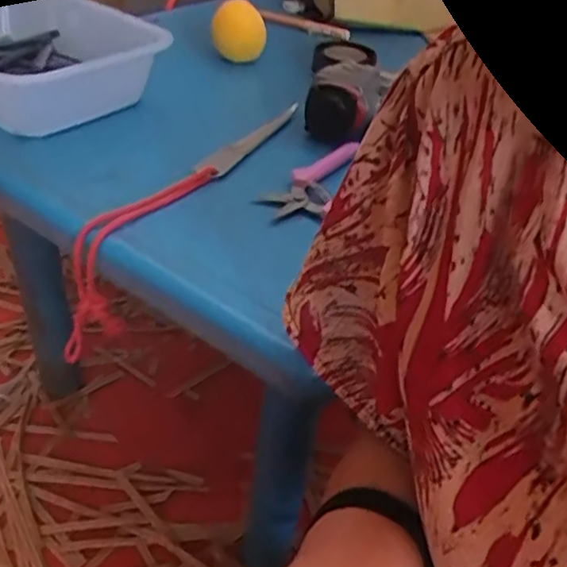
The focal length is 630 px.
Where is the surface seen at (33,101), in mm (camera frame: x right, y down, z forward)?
(-248, -181, 623)

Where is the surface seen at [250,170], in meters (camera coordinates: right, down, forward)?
(-0.032, -0.109, 0.608)

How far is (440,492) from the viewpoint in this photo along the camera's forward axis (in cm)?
26.7

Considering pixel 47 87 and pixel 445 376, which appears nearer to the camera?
pixel 445 376

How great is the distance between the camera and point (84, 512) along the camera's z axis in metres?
0.853

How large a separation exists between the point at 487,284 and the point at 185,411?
867 millimetres

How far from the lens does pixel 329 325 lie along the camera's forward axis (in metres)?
0.357

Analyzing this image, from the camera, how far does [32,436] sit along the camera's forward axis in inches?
37.57

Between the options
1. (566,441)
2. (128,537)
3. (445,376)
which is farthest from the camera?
(128,537)

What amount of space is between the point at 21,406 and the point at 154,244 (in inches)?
25.24

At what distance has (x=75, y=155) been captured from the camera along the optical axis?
68.8cm

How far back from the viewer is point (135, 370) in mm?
1111

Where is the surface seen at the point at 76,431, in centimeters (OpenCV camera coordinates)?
(-31.7, 22.7, 97.2)

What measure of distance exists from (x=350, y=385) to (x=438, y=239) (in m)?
0.132

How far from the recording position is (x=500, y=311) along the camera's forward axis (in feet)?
0.797

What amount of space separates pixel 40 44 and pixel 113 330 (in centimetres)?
51.1

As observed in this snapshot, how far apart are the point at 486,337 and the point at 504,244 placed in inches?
1.45

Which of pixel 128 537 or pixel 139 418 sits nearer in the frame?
pixel 128 537

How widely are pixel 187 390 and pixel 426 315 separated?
84.0cm

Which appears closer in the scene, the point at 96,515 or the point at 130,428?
the point at 96,515

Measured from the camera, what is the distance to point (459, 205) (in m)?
0.241

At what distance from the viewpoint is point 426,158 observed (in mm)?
252

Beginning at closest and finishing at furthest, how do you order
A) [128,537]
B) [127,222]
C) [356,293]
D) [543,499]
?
1. [543,499]
2. [356,293]
3. [127,222]
4. [128,537]
